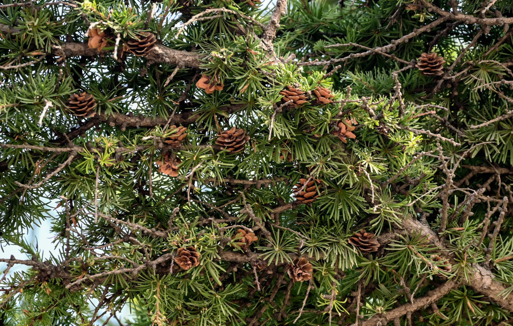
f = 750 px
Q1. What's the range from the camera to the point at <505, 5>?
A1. about 23.4 in

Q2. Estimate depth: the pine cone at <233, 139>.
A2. about 20.1 in

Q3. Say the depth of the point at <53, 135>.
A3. about 20.3 in

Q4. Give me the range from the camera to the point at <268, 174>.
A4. about 21.7 in

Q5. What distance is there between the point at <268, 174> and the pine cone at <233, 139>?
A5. about 2.1 in

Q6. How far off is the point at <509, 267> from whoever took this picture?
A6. about 22.9 in

